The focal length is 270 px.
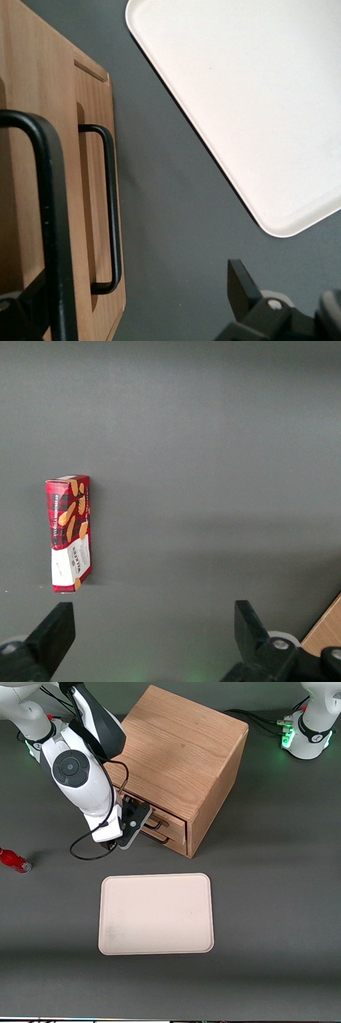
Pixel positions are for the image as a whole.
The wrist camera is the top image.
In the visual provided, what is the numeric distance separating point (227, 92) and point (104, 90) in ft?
0.522

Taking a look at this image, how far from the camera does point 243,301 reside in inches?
4.20

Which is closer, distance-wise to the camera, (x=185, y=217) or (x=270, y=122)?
(x=270, y=122)

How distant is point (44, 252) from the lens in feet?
0.359

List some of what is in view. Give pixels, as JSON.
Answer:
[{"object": "long black wire handle", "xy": [53, 198]}]

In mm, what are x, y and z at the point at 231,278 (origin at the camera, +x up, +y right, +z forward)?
(-50, 28, 127)

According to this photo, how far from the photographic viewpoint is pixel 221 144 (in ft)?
1.214

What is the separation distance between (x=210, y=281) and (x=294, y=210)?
0.155m

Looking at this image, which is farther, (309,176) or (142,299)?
(142,299)

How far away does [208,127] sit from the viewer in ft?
1.211

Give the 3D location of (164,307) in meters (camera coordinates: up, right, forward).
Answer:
(-0.205, -0.009, 0.407)

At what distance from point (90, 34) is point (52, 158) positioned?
1.051 ft

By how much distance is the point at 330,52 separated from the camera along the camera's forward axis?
34.6 cm

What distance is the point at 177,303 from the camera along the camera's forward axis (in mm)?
405

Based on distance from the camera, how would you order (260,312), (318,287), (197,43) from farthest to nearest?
(318,287)
(197,43)
(260,312)

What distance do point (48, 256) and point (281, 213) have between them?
1.086 feet

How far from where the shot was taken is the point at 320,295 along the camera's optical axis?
1.257ft

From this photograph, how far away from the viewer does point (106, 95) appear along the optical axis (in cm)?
35.1
